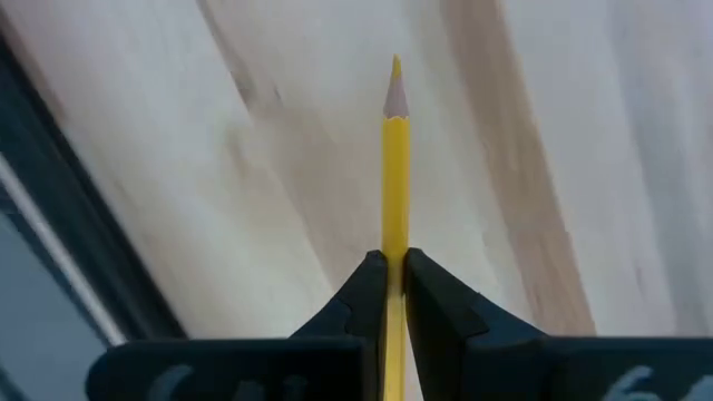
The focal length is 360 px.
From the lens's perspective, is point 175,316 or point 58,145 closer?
point 58,145

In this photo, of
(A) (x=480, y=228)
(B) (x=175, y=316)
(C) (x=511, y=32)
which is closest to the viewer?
(C) (x=511, y=32)

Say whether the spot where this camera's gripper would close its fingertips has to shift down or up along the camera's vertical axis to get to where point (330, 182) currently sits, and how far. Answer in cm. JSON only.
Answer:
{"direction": "up", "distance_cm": 3.1}

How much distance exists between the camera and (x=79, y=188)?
7.41 inches

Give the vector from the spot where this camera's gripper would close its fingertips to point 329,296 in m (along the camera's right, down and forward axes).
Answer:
(-0.028, 0.033, 0.096)

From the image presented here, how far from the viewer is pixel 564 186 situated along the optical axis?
0.607ft

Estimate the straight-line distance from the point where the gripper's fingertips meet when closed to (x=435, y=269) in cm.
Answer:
2.1

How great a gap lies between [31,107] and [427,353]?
0.722 feet

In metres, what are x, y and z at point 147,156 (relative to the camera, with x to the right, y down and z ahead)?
(-0.112, -0.026, 0.190)

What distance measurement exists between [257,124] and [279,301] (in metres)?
0.100

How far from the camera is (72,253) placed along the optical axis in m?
0.189

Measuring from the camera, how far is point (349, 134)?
0.183m

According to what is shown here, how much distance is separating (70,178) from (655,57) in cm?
29.5

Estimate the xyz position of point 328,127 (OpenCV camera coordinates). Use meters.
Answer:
(-0.016, -0.039, 0.182)

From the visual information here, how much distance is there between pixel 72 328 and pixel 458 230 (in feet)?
0.743

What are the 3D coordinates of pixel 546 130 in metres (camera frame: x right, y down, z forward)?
(0.093, -0.037, 0.179)

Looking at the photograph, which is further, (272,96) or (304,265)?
(304,265)

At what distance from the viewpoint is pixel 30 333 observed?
0.697 feet

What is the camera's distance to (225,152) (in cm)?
18.8

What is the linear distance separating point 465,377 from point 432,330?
0.053 ft

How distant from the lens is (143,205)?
0.196m

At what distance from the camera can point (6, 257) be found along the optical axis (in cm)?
19.7

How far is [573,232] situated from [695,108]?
0.080 m

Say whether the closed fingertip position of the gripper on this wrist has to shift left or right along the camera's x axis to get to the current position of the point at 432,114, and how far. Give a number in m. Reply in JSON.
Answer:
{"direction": "right", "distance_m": 0.026}

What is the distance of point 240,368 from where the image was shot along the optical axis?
0.118 feet

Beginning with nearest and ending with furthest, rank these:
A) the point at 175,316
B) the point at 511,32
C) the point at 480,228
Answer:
the point at 511,32 → the point at 480,228 → the point at 175,316
